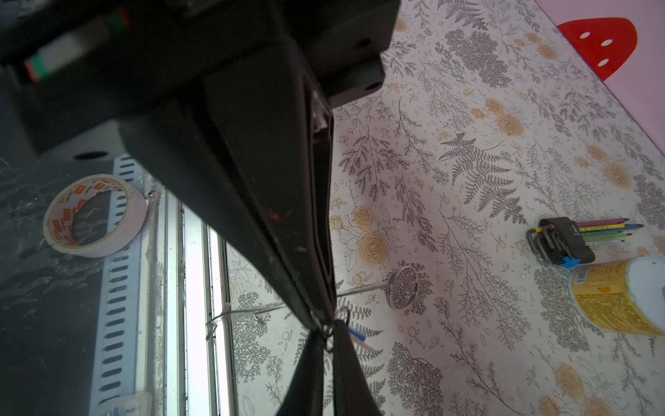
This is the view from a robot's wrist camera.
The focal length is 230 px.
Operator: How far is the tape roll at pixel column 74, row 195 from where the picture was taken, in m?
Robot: It's about 0.281 metres away.
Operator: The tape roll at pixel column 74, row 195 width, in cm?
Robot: Close to 9.6 centimetres.
